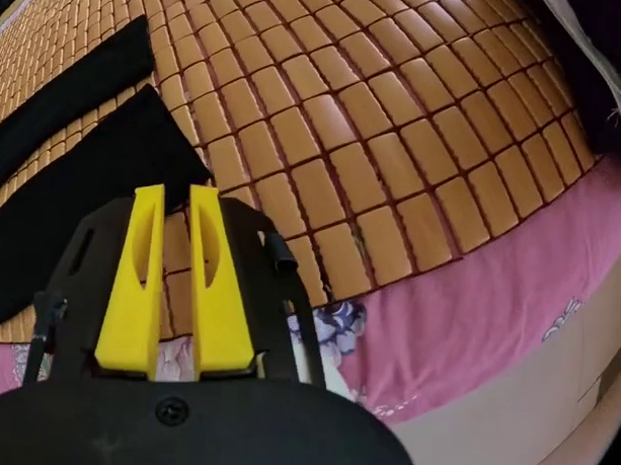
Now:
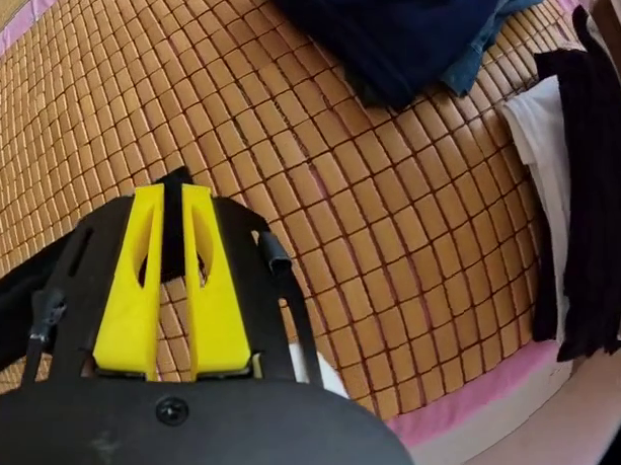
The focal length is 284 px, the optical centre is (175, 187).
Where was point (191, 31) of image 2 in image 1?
out of view
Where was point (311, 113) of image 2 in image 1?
out of view
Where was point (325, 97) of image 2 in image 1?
out of view
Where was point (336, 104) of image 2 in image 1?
out of view
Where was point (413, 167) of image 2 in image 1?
out of view
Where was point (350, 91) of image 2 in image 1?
out of view
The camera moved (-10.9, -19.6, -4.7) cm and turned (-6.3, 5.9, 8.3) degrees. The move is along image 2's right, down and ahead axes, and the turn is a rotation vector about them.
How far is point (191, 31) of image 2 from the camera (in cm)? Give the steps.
Same point in image 1: out of view, so can't triangulate
Depth ~ 33.8 cm
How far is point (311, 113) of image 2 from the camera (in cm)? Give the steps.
Same point in image 1: out of view, so can't triangulate
Depth ~ 25.9 cm
